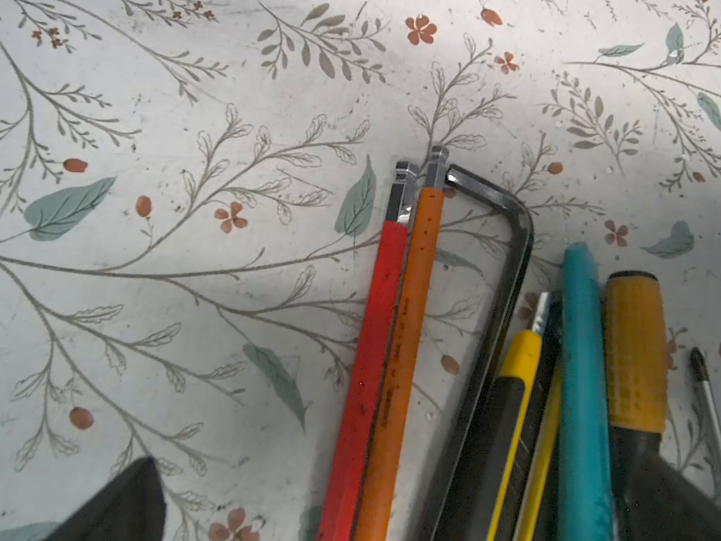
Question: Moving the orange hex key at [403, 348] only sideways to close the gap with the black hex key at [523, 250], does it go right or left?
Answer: Right.

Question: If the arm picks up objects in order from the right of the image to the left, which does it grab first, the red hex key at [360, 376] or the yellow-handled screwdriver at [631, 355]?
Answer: The yellow-handled screwdriver.

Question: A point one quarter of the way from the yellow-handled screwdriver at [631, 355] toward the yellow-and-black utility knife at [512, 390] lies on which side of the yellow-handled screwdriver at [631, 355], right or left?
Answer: Left.

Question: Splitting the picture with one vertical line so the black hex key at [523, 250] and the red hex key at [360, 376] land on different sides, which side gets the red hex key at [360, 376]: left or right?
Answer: Left.

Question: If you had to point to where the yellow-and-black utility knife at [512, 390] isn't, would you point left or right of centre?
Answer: Left.

